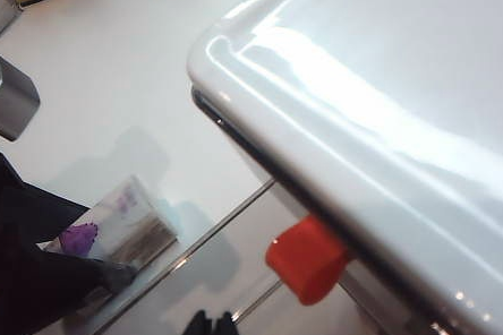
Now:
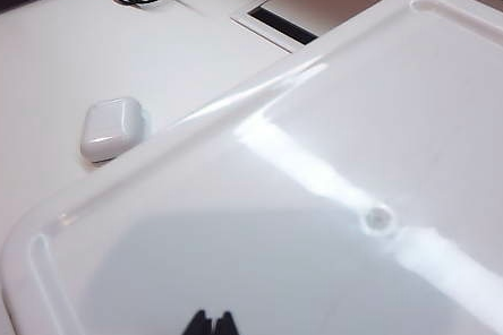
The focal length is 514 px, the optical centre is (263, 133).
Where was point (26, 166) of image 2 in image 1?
hidden
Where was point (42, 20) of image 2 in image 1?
out of view
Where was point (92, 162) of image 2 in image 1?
hidden
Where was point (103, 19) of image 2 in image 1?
out of view
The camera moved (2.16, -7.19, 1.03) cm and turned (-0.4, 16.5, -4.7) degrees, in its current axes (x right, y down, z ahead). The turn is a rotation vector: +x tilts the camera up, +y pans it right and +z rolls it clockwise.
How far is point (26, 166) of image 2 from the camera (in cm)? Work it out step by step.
In image 1: hidden, so can't triangulate
Depth ≈ 40.2 cm
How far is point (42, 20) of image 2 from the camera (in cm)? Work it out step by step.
In image 1: out of view, so can't triangulate
Depth ≈ 55.5 cm
